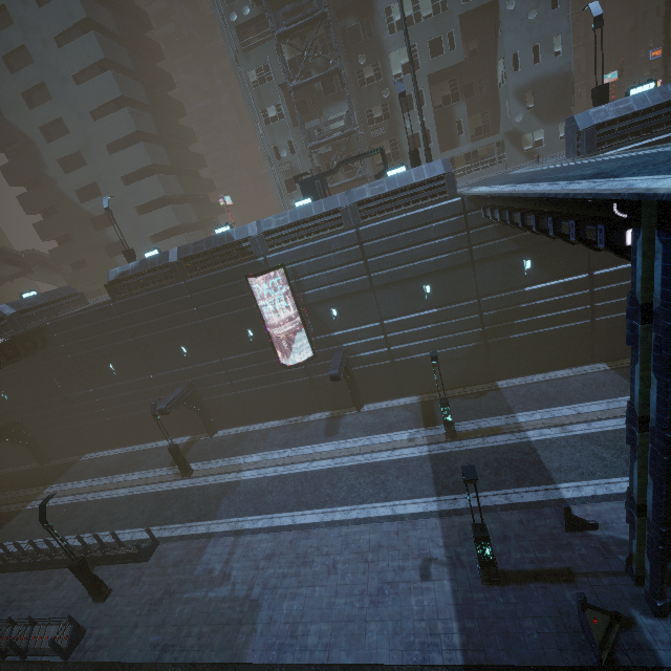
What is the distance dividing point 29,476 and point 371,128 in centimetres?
4316

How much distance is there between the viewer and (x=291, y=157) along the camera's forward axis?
3156 centimetres

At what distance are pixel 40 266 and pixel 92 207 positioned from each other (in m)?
10.9

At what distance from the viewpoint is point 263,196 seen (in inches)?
2511

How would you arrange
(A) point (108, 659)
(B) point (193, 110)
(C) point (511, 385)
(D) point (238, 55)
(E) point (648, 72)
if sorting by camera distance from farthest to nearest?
1. (B) point (193, 110)
2. (E) point (648, 72)
3. (D) point (238, 55)
4. (C) point (511, 385)
5. (A) point (108, 659)

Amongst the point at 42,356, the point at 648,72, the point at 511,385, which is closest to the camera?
the point at 511,385

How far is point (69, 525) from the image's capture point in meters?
21.7

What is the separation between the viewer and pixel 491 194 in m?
13.4

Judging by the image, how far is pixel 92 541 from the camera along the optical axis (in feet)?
64.6

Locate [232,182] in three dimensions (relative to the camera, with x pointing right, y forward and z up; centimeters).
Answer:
(-1869, 6072, 2761)

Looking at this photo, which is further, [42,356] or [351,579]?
[42,356]

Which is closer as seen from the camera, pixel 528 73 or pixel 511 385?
pixel 511 385

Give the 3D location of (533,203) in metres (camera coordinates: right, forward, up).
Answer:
(6.49, 11.02, 4.32)

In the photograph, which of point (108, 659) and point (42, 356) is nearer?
point (108, 659)

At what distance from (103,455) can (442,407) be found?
29.0m

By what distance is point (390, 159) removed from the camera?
101ft

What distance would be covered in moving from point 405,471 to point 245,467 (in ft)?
34.3

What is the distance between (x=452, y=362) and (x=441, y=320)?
3.17 metres

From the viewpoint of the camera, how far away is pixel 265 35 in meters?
29.0

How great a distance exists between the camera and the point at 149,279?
75.5ft

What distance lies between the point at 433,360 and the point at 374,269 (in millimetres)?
6706

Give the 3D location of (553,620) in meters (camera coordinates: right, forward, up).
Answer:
(6.74, 10.39, -8.82)

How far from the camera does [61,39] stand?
3064 centimetres
